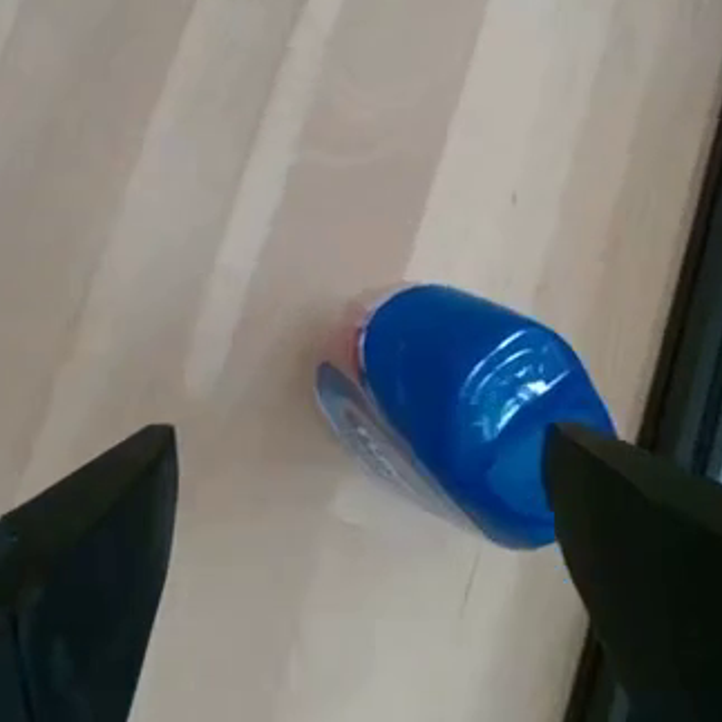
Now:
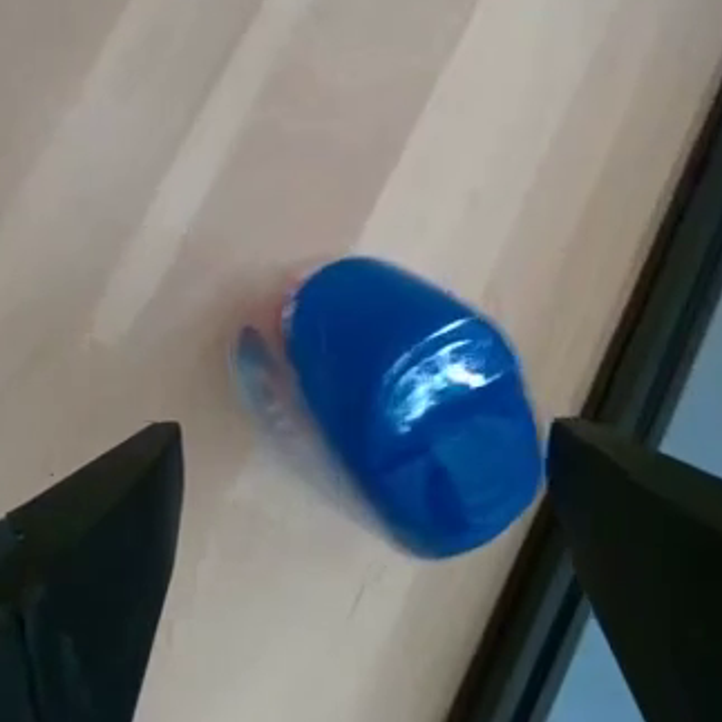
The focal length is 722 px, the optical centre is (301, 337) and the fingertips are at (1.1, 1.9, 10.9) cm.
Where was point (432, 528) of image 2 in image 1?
[523, 525]
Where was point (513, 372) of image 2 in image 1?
[577, 369]
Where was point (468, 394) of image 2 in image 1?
[539, 396]
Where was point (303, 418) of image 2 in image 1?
[388, 436]
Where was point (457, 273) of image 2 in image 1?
[511, 273]
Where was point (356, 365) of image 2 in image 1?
[432, 383]
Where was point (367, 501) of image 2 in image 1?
[458, 507]
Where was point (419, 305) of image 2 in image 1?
[481, 322]
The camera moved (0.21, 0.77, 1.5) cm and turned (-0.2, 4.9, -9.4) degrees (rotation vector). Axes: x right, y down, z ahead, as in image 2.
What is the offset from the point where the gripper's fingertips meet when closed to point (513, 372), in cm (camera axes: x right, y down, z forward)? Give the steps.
Match in image 1: (577, 369)
Lens distortion: small
Without the rotation = (577, 369) rotated by (0.2, -4.9, 9.4) degrees = (500, 404)
Shift in y = 404 - 372 = 32 px
Pixels from centre = 404 - 337 = 67 px
Depth = (focal length · move down - pixels from centre · move ahead) / shift = (722 · 0.77 - 67 · 1.5) / 32 = (555.94 - 100.5) / 32 = 455.44 / 32 = 14.2 cm
Right of the camera = (x - centre x) · depth / focal length = (513 - 301) · 14.2 / 722 = 4.2 cm
Down from the camera = (y - centre y) · depth / focal length = (372 - 337) · 14.2 / 722 = 0.7 cm
Offset = (right, down, depth) - fingertips = (4.2, 0.7, 14.2) - (1.1, 1.9, 10.9) = (3.1, -1.2, 3.3) cm
If I closed now, would that point be between the fingertips? no
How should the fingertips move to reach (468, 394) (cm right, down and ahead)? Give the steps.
Match in image 1: (539, 396)
Lens distortion: small
Without the rotation = (539, 396) rotated by (0.2, -4.9, 9.4) degrees = (460, 424)
Shift in y = 424 - 394 = 30 px
Pixels from centre = 424 - 337 = 87 px
Depth = (focal length · move down - pixels from centre · move ahead) / shift = (722 · 0.77 - 87 · 1.5) / 30 = (555.94 - 130.5) / 30 = 425.44 / 30 = 14.2 cm
Right of the camera = (x - centre x) · depth / focal length = (468 - 301) · 14.2 / 722 = 3.3 cm
Down from the camera = (y - centre y) · depth / focal length = (394 - 337) · 14.2 / 722 = 1.1 cm
Offset = (right, down, depth) - fingertips = (3.3, 1.1, 14.2) - (1.1, 1.9, 10.9) = (2.2, -0.8, 3.3) cm
If I closed now, would that point be between the fingertips? no
